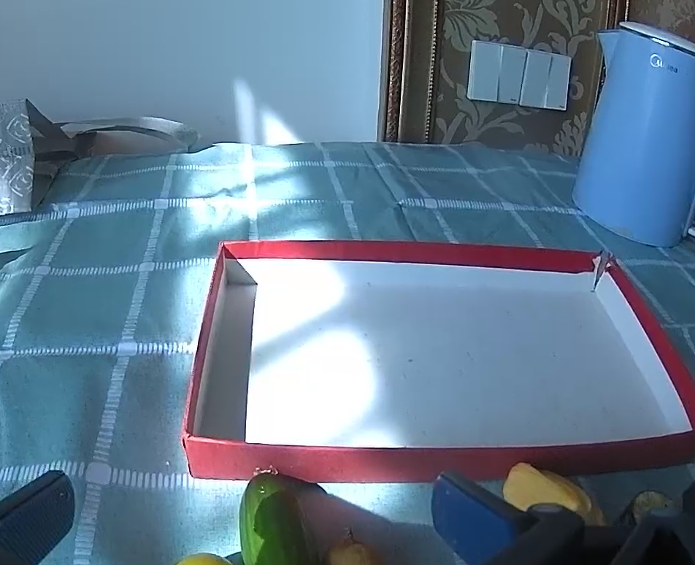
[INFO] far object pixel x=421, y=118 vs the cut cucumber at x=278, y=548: pixel x=421, y=118
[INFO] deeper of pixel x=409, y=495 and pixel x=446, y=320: pixel x=446, y=320
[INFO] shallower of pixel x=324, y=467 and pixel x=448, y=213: pixel x=324, y=467
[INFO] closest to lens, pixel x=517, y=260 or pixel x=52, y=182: pixel x=517, y=260
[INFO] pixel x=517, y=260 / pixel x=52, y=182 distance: 483 mm
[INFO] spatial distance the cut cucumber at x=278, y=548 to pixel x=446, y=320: 222 mm
